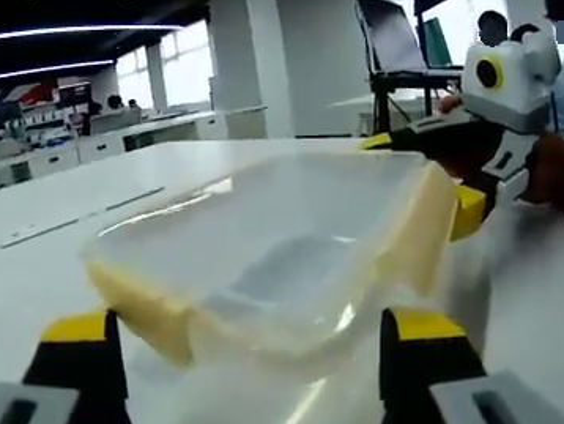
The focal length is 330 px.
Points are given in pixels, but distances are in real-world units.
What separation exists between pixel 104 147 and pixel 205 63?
3581 millimetres

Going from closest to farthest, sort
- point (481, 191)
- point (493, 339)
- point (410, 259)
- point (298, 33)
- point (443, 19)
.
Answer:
point (410, 259)
point (493, 339)
point (481, 191)
point (443, 19)
point (298, 33)

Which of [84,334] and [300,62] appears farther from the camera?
[300,62]

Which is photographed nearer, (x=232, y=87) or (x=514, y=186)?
(x=514, y=186)

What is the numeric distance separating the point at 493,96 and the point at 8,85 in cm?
726.3

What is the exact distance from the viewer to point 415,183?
0.15 meters

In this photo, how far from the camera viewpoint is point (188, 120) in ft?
9.59

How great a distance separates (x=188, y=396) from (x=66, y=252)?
25.8 centimetres

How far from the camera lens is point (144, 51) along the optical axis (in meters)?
5.11

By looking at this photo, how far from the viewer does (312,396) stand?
14.2cm

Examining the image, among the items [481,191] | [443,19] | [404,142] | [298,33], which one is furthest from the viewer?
[298,33]

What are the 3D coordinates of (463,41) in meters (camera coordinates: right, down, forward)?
(2.567, -2.177, 3.607)

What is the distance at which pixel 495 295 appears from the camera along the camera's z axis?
0.594 ft

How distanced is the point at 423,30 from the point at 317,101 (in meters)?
3.73

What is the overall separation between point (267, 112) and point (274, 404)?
430.4cm

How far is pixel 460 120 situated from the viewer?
250 mm

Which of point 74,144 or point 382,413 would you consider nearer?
point 382,413

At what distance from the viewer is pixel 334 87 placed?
4.78m

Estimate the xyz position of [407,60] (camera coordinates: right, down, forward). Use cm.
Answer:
(38.3, -43.1, 86.3)

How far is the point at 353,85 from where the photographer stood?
4.61m

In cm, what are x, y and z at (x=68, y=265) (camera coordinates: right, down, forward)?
(-21.3, 6.3, 28.5)

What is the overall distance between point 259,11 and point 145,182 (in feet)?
13.85

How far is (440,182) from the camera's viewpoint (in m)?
0.17
